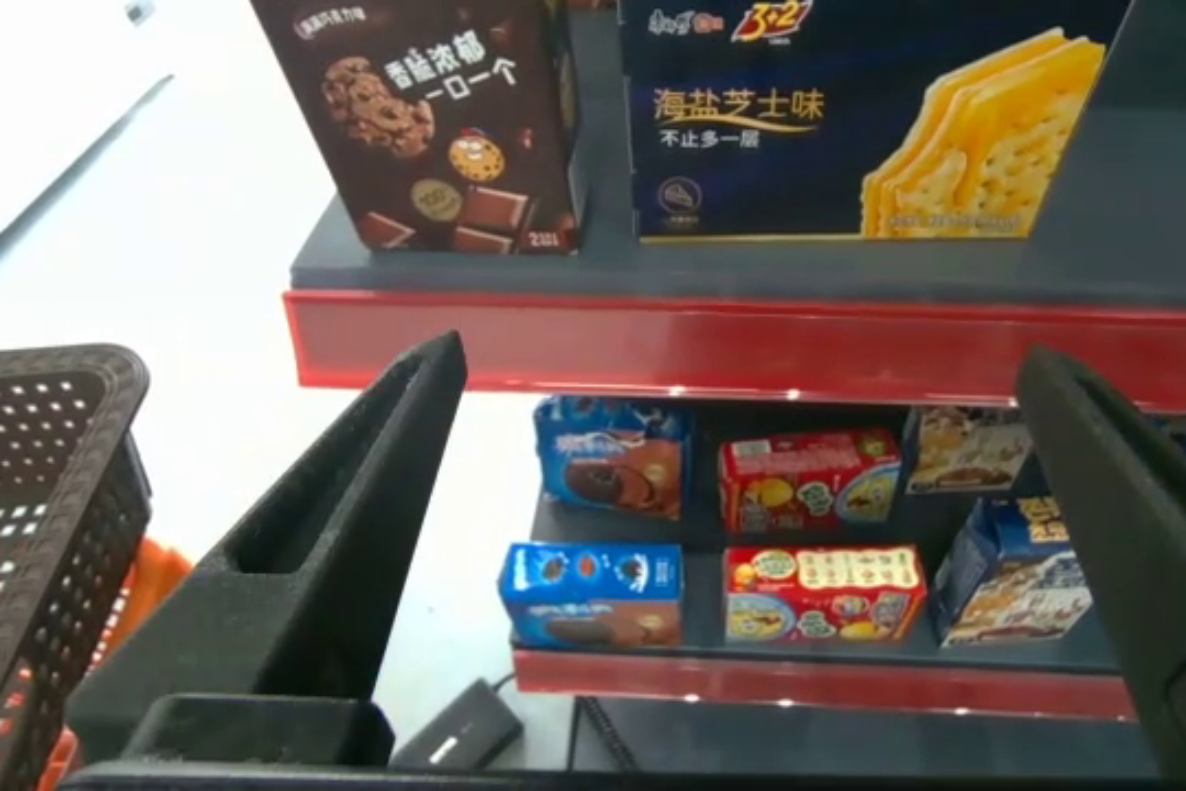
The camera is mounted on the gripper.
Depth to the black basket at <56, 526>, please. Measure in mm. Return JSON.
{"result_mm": 295}
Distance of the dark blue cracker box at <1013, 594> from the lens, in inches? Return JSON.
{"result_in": 20.1}
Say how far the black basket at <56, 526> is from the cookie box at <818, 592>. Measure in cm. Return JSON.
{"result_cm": 43.5}
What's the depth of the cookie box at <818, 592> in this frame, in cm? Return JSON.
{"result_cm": 52.4}
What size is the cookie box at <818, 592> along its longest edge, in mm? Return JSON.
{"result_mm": 146}
